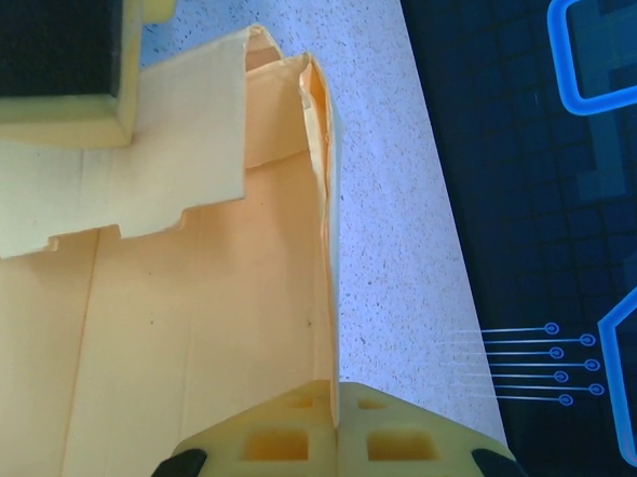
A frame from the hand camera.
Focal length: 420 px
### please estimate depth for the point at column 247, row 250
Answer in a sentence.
From the viewpoint of this photo, the point at column 247, row 250 is 141 millimeters away.

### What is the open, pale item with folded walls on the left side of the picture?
It is an open cardboard box.

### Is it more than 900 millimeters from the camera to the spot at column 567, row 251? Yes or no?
no

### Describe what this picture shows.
Yellow gripper fingers pinch the side wall of an open cardboard box on a pale speckled surface, with a dark block at the upper left and a dark mat with glowing-blue line designs on the right.

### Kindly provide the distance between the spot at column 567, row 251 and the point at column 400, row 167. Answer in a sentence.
Measured in 3D, the distance from the spot at column 567, row 251 to the point at column 400, row 167 is 255 millimeters.

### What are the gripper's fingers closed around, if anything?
The edge of a cardboard box.

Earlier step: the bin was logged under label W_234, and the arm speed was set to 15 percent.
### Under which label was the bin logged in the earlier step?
The bin was logged under label W_234.

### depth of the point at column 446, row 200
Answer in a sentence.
The estimated depth of the point at column 446, row 200 from the camera is 528 millimeters.

